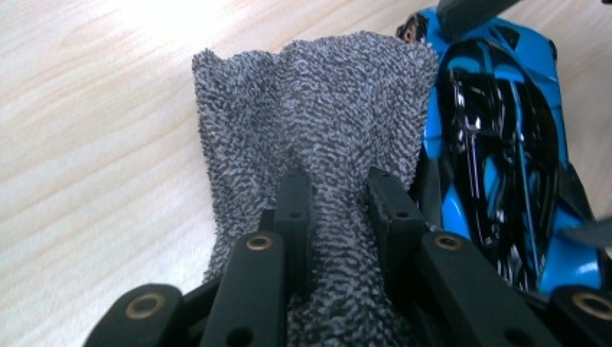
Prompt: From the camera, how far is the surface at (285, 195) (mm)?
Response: 75

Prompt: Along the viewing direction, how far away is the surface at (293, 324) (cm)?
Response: 6.8

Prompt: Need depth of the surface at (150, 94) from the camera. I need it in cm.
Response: 13.4

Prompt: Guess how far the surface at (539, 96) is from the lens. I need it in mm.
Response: 120

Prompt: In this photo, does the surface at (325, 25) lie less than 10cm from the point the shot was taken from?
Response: No

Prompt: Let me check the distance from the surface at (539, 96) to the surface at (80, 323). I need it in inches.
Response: 7.2

